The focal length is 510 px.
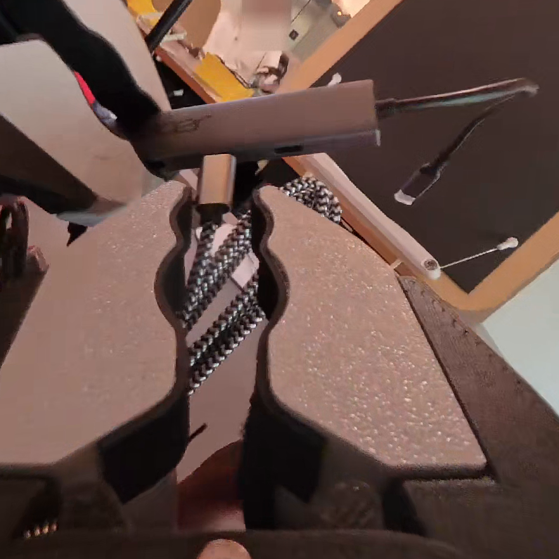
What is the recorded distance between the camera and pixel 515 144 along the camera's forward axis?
0.569 meters

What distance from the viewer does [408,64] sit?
579 millimetres

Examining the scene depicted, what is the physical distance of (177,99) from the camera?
188.1cm

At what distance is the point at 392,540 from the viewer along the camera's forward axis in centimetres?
5.8

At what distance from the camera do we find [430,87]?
0.575 metres

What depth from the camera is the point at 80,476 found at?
0.209ft

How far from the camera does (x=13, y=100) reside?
0.098m
